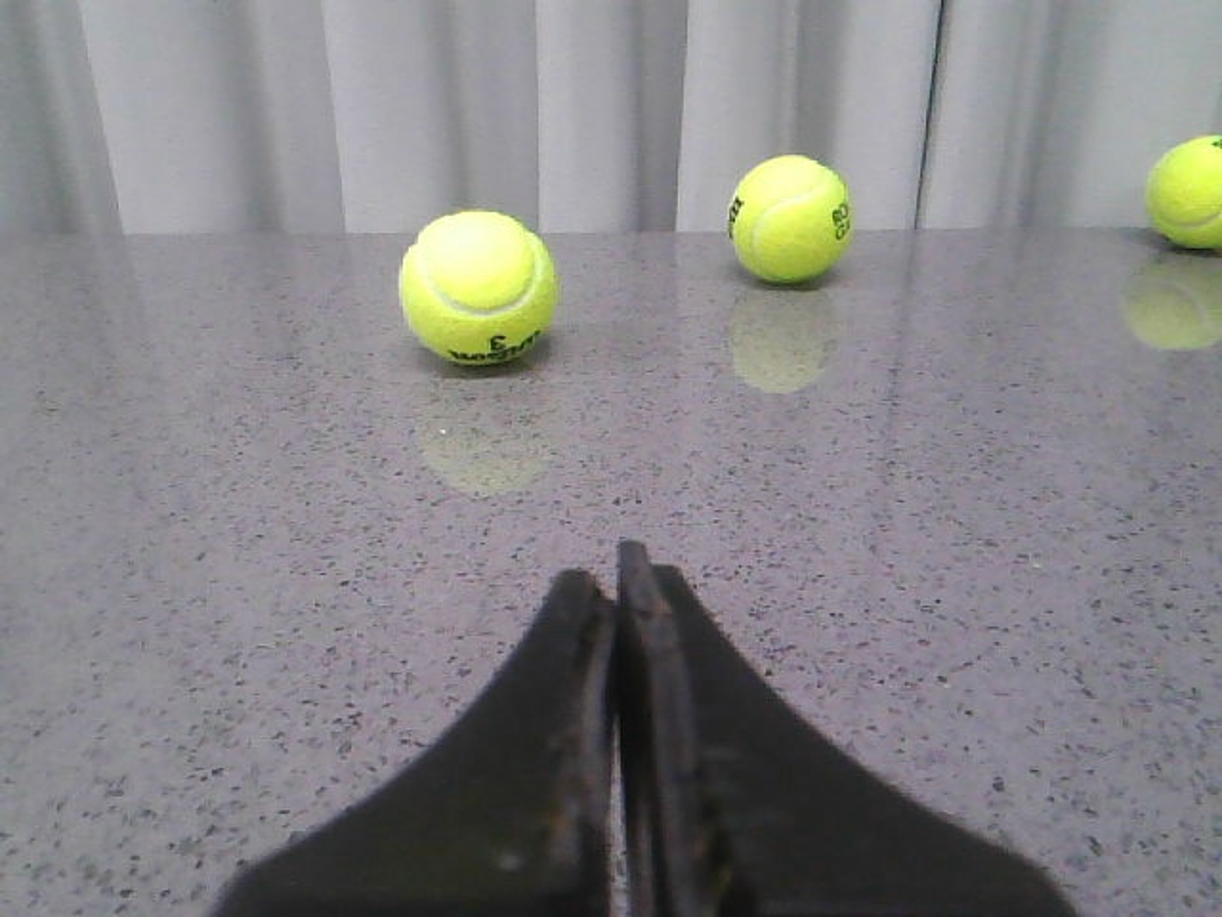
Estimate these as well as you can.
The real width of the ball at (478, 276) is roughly 6.7 cm.
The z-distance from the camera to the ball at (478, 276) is 38.3 cm.
